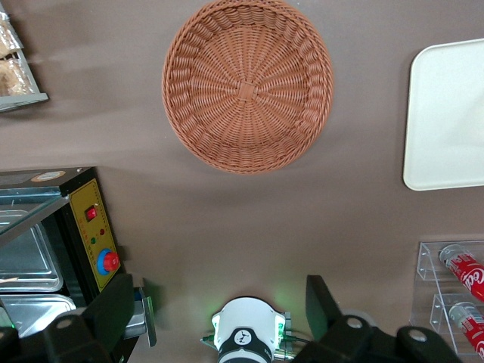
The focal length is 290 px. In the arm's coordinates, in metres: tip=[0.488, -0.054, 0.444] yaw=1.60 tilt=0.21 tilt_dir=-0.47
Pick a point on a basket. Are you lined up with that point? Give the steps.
Basket: pixel (247, 82)
Where the gripper would land: (259, 135)
Offset right in the picture ≈ -0.021 m
Offset up in the picture ≈ 0.096 m
Picture right, in the arm's axes = (cos(yaw), sin(yaw)) = (cos(1.60), sin(1.60)) = (-0.029, 1.000)
Picture up, in the arm's axes = (-sin(yaw), cos(yaw)) = (-1.000, -0.029)
Move = offset right × picture right + offset up × picture up = -0.021 × (-0.029, 1.000) + 0.096 × (-1.000, -0.029) = (-0.095, -0.024) m
New position = tip + move = (0.488, -0.054) + (-0.095, -0.024) = (0.393, -0.078) m
Length of the move = √((-0.095)² + (-0.024)²) = 0.098 m
Lined up (within 0.02 m)? 0.098 ≥ 0.02, so no
